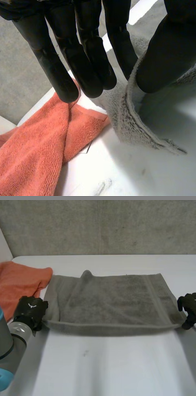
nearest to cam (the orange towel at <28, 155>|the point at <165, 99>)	the point at <165, 99>
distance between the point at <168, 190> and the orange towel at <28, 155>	0.20 meters
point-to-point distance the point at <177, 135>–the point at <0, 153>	0.30 meters
